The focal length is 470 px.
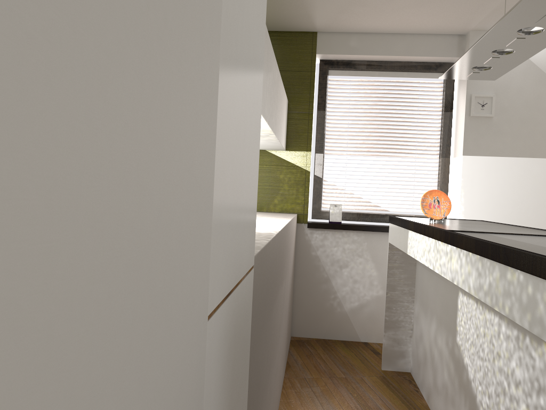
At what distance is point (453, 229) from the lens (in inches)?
83.0

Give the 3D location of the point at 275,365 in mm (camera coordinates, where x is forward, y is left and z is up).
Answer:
(2319, -14, -786)

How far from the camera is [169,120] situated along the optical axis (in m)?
0.45

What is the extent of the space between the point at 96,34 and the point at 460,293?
2.40 m

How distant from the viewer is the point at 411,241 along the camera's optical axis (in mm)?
2660

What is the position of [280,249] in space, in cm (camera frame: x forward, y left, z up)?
(220, -3, -21)

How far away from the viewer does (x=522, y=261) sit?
1.23 m

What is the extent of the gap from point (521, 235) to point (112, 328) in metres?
1.94

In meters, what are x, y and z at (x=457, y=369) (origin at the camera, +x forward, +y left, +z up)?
(2.38, -0.93, -0.83)

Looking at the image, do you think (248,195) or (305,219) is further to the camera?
(305,219)

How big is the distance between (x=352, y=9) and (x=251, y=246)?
2.97m

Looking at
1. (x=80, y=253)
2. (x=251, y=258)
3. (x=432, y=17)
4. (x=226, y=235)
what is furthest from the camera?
(x=432, y=17)

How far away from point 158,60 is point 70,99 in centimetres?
16

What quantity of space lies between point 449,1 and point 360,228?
1856 mm

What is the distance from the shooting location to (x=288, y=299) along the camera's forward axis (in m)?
3.26

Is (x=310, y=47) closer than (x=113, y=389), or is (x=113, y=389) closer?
(x=113, y=389)

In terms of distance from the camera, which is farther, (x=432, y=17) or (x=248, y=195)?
(x=432, y=17)

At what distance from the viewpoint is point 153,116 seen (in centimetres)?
41

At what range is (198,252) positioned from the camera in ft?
1.95

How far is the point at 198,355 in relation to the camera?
0.62 m

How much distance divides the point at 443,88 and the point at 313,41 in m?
1.23

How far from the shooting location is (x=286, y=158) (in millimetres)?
4151

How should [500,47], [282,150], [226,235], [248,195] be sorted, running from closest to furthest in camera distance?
1. [226,235]
2. [248,195]
3. [500,47]
4. [282,150]
